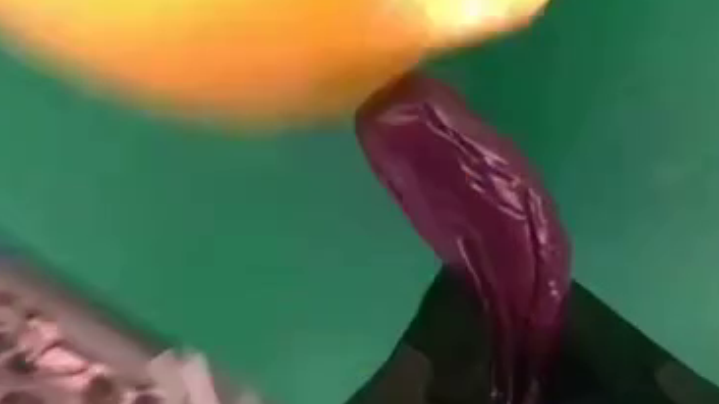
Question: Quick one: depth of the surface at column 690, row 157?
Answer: 10.1 cm.

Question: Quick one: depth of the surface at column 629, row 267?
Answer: 11.8 cm.

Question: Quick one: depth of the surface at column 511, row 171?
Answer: 9.2 cm.

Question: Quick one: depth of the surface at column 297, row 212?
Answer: 13.1 cm.

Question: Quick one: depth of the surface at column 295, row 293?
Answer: 14.7 cm.

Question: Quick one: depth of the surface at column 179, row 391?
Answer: 17.5 cm.

